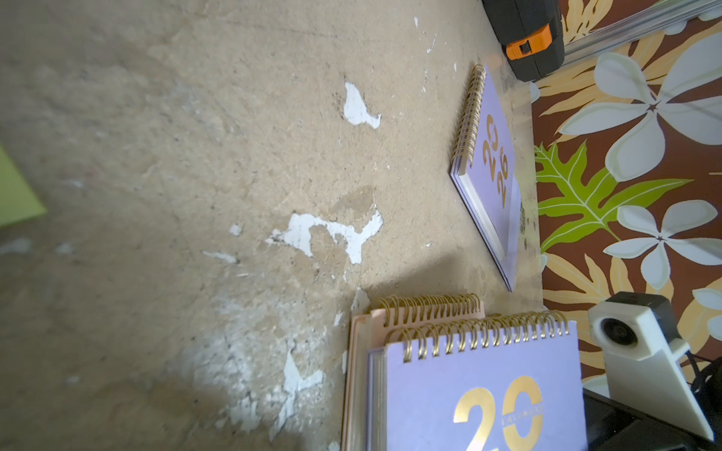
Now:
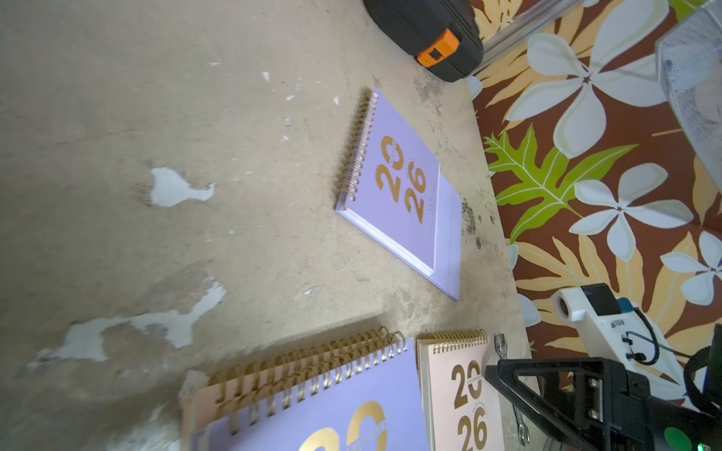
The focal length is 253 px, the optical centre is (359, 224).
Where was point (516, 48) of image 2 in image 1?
[584, 63]
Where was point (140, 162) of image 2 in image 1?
[339, 72]
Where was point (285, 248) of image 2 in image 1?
[418, 197]
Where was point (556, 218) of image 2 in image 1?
[592, 237]
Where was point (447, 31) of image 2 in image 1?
[547, 25]
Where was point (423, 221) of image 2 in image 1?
[504, 207]
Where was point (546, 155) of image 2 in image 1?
[594, 174]
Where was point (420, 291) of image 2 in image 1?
[490, 274]
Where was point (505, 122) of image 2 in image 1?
[558, 134]
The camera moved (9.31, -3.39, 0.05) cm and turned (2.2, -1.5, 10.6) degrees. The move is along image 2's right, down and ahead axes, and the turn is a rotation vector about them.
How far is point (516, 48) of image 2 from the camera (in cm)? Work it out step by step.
Match in image 1: (584, 63)
Lens distortion: small, but non-square pixels can throw off triangulation
Depth by eye ≈ 53.8 cm
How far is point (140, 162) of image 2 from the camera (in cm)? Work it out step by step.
Match in image 1: (339, 72)
Lens distortion: small, but non-square pixels can throw off triangulation
Depth by eye ≈ 12.9 cm
